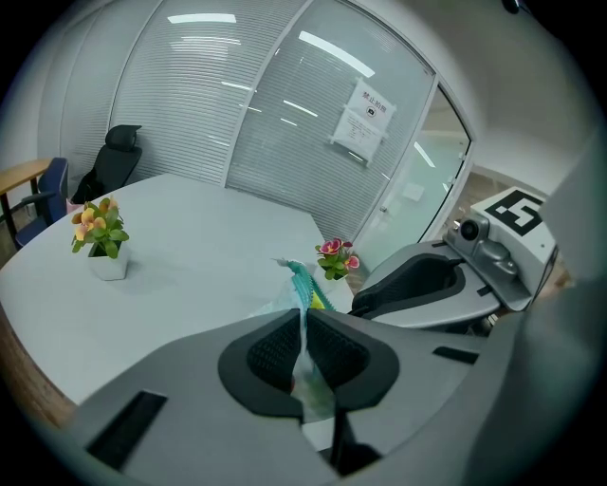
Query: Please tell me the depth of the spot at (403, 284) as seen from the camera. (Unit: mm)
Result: Around 106 mm.
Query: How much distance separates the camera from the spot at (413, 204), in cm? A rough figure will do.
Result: 166 cm, roughly.
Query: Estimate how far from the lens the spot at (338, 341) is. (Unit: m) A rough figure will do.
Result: Approximately 0.07 m.
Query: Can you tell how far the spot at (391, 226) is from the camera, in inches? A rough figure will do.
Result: Roughly 76 in.
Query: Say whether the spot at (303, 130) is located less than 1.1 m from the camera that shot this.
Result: Yes.
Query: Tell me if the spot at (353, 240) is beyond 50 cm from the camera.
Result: Yes.
